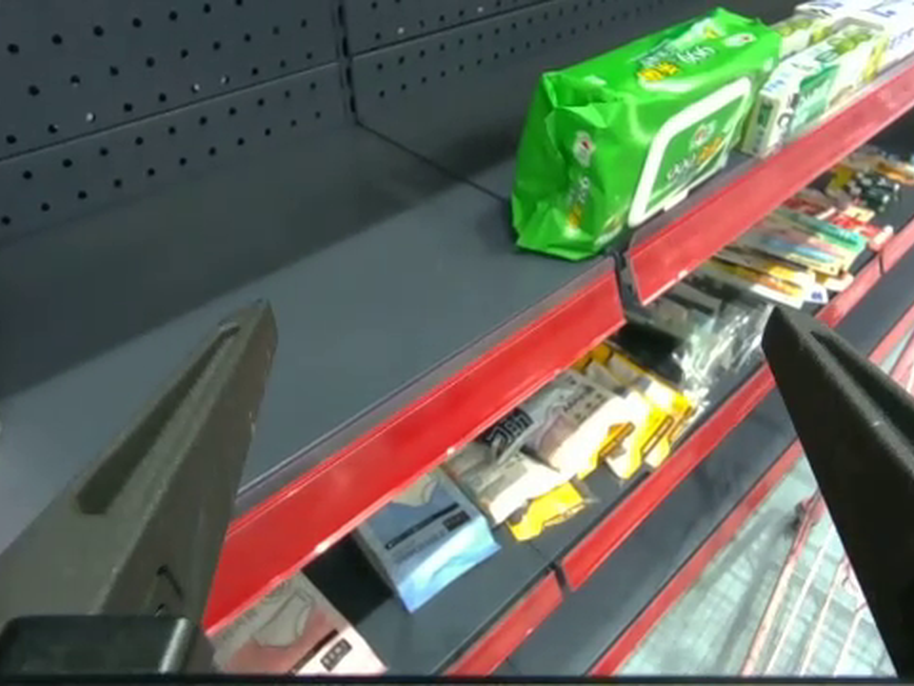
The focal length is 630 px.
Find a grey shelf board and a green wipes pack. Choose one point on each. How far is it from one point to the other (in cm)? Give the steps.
Grey shelf board: at (73, 313), depth ~ 38.7 cm
Green wipes pack: at (636, 115), depth ~ 33.9 cm
Gap across the image ~ 35.3 cm
Depth gap = 38.7 - 33.9 = 4.8 cm
Total distance = sqrt(gap across the image**2 + depth gap**2) = sqrt(35.3**2 + 4.8**2) = 35.6 cm
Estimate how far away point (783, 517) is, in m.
1.305
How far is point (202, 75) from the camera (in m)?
0.490
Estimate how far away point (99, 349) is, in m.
0.364
